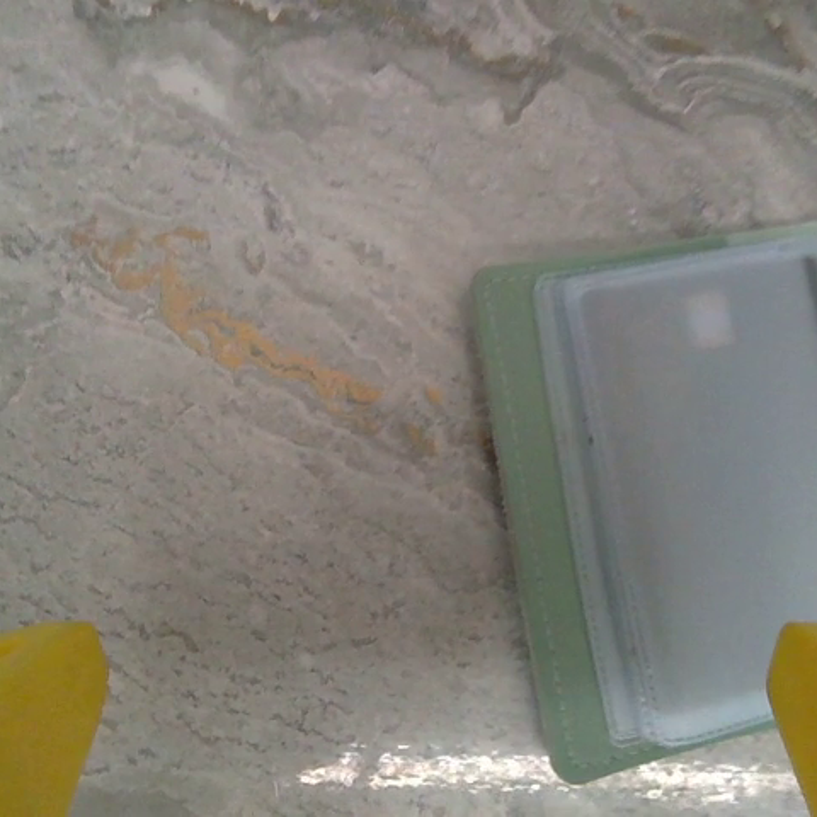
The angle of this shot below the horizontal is 86 degrees.
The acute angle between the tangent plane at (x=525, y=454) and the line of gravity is 79 degrees.
